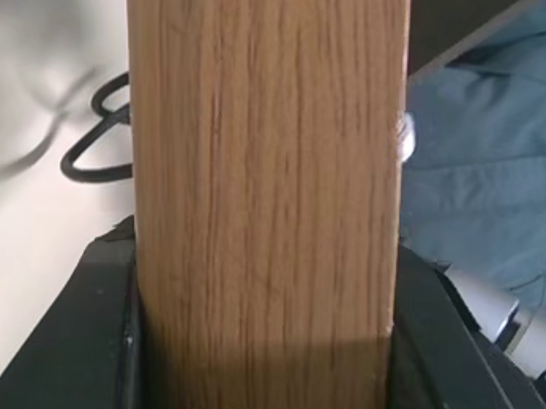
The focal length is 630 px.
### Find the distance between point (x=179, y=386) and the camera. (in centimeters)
6.9 cm.

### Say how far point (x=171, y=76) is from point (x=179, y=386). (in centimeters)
3.4 cm.

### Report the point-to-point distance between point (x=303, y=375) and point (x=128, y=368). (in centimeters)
1.9 cm.

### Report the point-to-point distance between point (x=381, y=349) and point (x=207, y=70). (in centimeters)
3.5 cm.

